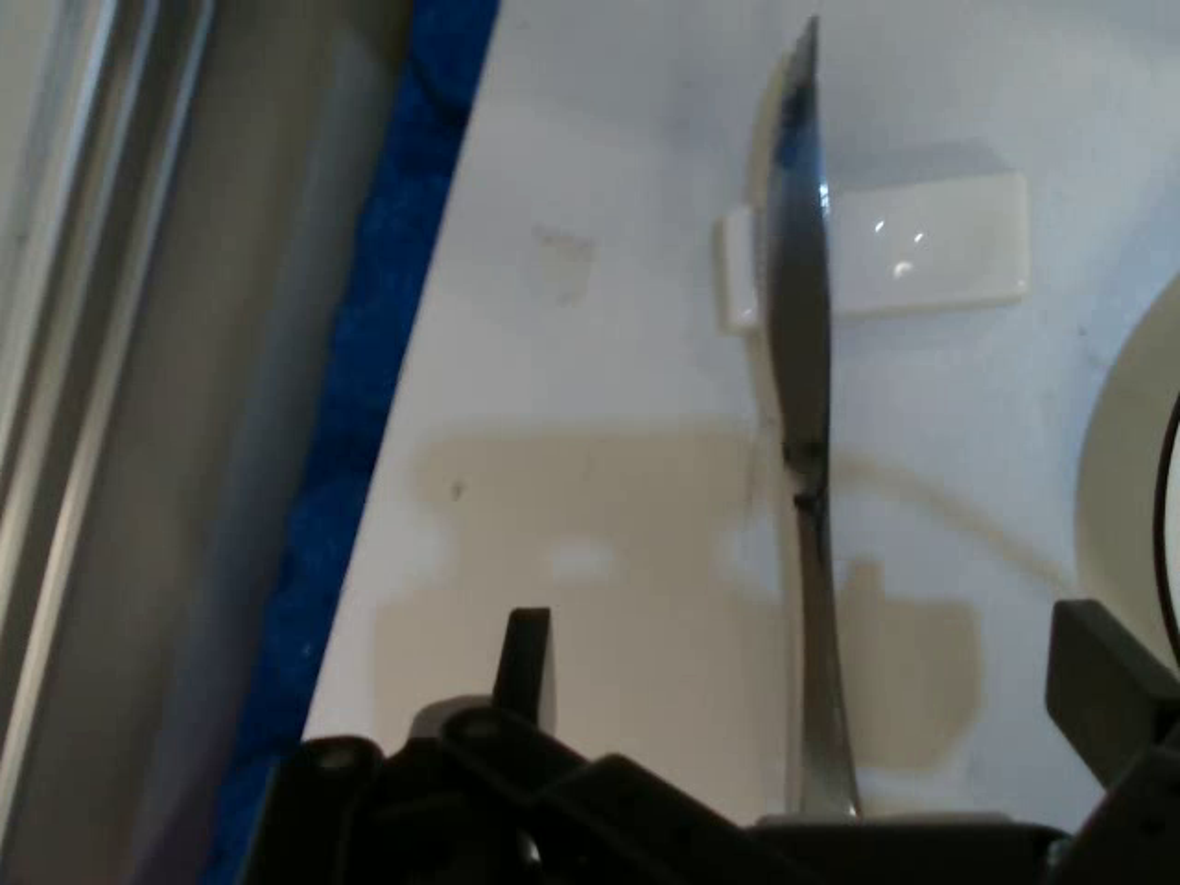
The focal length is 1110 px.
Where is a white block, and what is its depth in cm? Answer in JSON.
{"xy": [922, 242], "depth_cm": 27.8}
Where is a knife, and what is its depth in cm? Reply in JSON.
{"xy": [802, 424], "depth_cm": 28.6}
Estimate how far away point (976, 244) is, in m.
0.275
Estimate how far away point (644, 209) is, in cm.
31.0
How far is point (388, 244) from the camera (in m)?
0.545
